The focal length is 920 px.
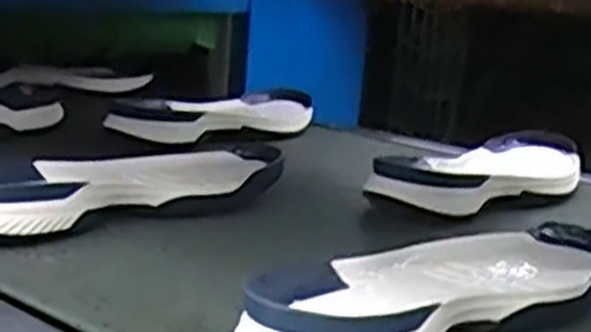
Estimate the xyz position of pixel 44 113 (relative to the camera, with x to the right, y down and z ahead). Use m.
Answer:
(-0.309, -0.065, 1.131)

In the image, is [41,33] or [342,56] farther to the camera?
[342,56]

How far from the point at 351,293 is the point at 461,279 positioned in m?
0.12

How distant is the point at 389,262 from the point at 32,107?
0.63 meters

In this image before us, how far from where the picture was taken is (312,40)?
4.931ft

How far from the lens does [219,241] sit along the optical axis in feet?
2.58

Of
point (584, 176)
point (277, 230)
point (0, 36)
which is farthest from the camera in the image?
point (0, 36)

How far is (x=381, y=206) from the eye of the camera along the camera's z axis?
0.89 meters

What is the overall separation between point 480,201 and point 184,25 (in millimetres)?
673

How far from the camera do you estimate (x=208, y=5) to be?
1.37m

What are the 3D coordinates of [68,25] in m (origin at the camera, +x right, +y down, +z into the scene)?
(-0.308, -0.189, 1.252)

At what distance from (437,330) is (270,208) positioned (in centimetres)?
34.1

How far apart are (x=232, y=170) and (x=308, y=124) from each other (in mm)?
438

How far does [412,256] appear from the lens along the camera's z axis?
67.0cm

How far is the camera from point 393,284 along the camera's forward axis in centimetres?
62.1

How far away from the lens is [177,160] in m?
0.90

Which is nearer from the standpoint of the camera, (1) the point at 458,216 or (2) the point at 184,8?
(1) the point at 458,216

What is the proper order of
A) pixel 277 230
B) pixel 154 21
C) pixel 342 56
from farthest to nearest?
1. pixel 342 56
2. pixel 154 21
3. pixel 277 230

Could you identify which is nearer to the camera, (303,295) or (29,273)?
(303,295)

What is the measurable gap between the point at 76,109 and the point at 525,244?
0.64 meters

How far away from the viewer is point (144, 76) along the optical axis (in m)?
1.48

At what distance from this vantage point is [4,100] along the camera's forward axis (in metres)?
1.10

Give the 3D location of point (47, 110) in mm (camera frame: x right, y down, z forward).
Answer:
(-306, -68, 1135)
